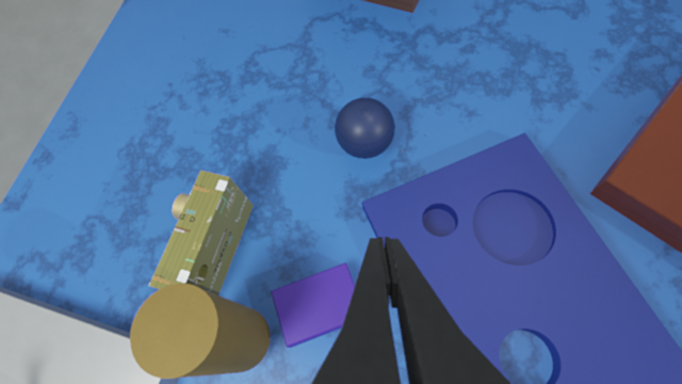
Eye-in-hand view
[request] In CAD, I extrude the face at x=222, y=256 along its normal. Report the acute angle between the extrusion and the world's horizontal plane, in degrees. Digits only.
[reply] 0
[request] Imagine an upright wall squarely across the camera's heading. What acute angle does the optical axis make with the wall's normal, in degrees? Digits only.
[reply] 67
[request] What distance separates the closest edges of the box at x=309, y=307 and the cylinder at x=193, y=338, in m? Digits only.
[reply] 0.01
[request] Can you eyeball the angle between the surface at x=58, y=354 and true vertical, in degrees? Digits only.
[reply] 90
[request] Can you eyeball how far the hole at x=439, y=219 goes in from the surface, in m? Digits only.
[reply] 0.01
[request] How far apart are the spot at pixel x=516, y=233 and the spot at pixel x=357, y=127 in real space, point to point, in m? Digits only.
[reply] 0.12
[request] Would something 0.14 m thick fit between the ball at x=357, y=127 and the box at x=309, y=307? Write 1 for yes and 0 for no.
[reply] 0
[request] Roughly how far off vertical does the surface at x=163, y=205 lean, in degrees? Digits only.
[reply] 90
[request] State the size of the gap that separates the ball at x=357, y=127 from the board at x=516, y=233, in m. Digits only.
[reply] 0.03
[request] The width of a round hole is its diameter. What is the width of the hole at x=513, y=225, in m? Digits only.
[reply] 0.05
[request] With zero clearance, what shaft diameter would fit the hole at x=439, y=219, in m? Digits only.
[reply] 0.02
